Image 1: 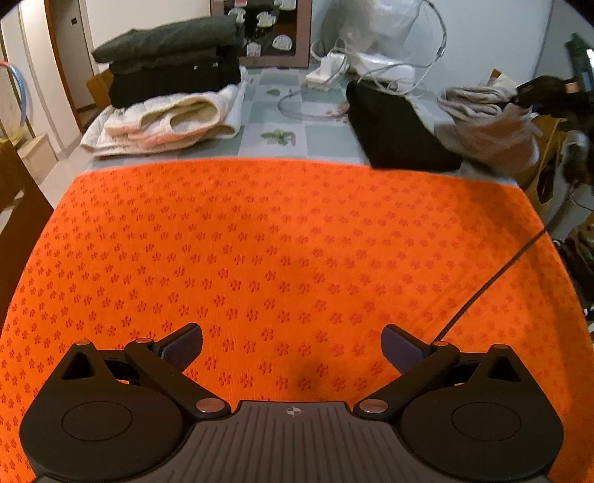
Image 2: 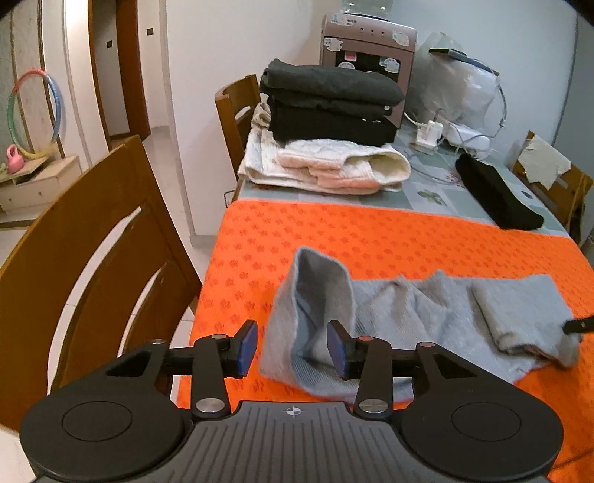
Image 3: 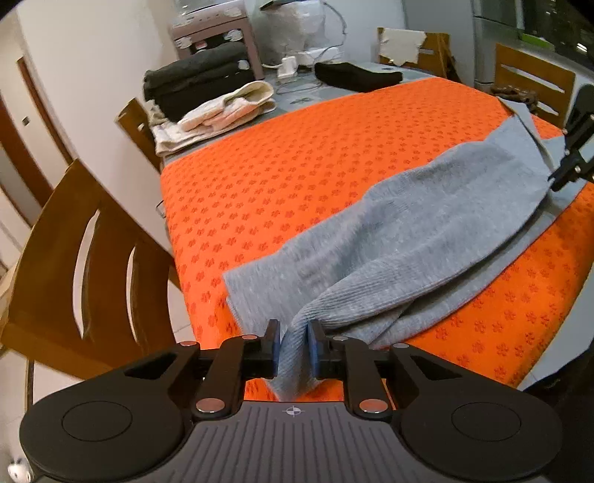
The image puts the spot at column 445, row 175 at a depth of 25.4 cm.
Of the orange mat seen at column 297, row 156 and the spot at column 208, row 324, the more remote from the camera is the orange mat seen at column 297, row 156.
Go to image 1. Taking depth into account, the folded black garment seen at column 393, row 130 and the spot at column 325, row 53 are 58.6 cm apart.
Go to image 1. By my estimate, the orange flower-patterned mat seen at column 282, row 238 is 28.6 cm from the camera.
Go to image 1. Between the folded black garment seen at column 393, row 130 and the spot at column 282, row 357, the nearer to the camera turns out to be the spot at column 282, row 357.
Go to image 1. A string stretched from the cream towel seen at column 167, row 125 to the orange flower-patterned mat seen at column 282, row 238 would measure 23.0 cm.
